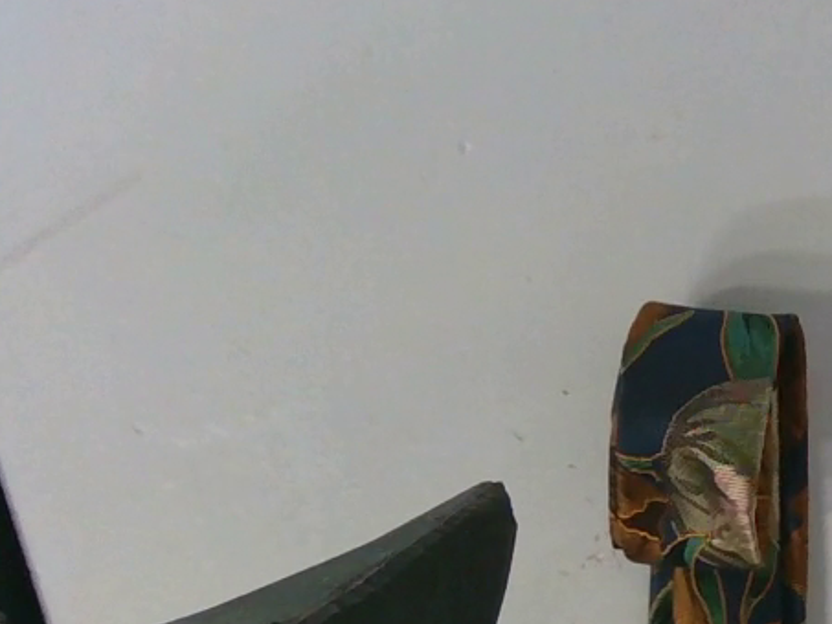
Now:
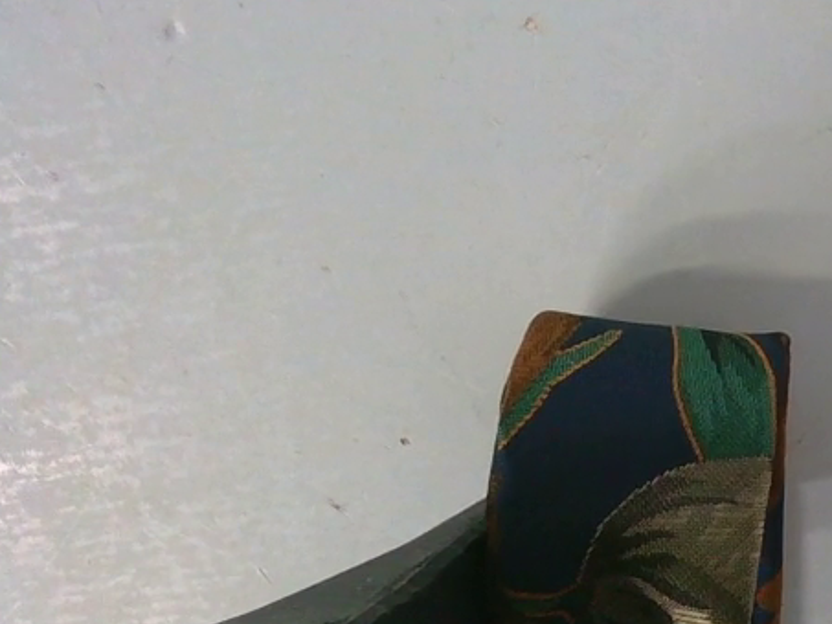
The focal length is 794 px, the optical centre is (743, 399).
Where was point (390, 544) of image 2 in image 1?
[549, 465]
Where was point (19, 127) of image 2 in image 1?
[378, 203]
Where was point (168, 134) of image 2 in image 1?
[453, 204]
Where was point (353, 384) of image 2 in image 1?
[538, 353]
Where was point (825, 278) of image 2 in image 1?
[830, 282]
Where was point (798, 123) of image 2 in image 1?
[809, 188]
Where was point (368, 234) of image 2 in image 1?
[556, 259]
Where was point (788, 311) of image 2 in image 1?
[808, 304]
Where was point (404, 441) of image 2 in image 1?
[565, 392]
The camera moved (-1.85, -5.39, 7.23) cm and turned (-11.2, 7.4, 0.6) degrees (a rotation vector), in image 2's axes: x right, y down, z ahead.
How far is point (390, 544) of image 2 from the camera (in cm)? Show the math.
Same point in image 1: (549, 465)
Lens distortion: small
Without the rotation = (549, 465) rotated by (11.2, -7.4, -0.6) degrees = (435, 311)
Parallax in y = 311 − 544 = -233 px
Pixels from centre = 311 − 399 = -88 px
Depth = (focal length × move down − pixels from centre × move ahead) / parallax = (794 × (-5.39) − (-88) × 7.23) / (-233) = (-4279.66 − (-636.24)) / (-233) = -3643.42 / (-233) = 15.6 cm
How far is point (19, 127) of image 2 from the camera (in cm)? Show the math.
Same point in image 1: (378, 203)
Lens distortion: too large to triangulate
Depth ≈ 12.4 cm
